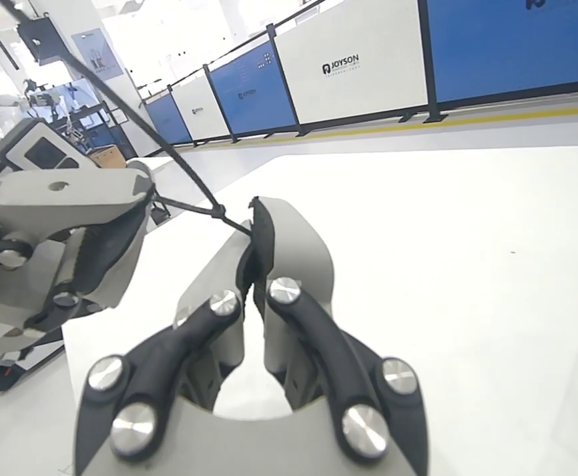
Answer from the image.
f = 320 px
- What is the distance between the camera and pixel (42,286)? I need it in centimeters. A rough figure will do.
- It's about 12 cm away.
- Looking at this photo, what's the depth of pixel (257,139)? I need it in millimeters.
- Its depth is about 3606 mm.
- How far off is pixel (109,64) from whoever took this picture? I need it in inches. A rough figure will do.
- Somewhere near 165 in.
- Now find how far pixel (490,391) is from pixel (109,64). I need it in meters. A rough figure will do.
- That's roughly 5.64 m.
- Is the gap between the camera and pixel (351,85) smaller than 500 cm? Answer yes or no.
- yes
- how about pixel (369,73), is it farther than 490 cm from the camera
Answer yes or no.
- no
